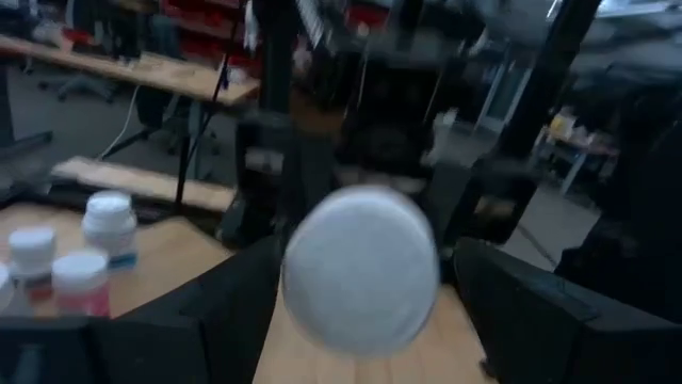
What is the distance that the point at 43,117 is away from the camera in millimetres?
2686

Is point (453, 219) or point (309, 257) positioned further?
point (453, 219)

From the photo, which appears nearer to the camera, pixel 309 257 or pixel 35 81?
pixel 309 257

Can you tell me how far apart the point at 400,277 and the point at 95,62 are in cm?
218.4

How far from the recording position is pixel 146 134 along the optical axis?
9.588ft

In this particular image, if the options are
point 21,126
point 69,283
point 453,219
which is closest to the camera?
point 453,219

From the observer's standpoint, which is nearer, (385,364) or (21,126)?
(385,364)

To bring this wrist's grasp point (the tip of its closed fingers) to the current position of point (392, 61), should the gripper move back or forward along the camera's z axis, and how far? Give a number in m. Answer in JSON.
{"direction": "forward", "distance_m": 0.080}

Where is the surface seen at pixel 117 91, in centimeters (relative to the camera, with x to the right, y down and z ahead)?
(-231.5, -106.1, 350.4)

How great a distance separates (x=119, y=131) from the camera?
2844 millimetres

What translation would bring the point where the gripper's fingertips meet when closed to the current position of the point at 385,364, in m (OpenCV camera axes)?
(0.042, 0.192, 0.318)

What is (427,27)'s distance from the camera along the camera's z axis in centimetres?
22.9

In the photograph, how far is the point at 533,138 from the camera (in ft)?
1.68

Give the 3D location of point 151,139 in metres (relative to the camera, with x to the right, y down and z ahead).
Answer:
(-1.635, -0.473, 2.925)

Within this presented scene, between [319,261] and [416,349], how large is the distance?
0.43 m

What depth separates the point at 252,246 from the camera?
3.78 inches

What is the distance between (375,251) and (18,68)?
5.00 m

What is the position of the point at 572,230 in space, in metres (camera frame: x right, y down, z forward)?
(2.344, 0.370, 3.494)

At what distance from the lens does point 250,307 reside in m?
0.08

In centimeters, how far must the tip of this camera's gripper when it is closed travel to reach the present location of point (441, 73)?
12.5

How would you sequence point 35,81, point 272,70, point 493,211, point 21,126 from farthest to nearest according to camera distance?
point 35,81, point 21,126, point 272,70, point 493,211

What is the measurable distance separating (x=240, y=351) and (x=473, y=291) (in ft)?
0.21

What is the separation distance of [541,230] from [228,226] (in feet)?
11.32

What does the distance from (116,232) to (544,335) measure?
414 mm

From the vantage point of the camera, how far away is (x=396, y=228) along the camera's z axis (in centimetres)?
9.5

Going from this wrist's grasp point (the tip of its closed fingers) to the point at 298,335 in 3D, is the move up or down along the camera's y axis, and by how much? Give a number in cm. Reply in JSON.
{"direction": "down", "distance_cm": 15.8}

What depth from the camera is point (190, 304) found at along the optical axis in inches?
2.48
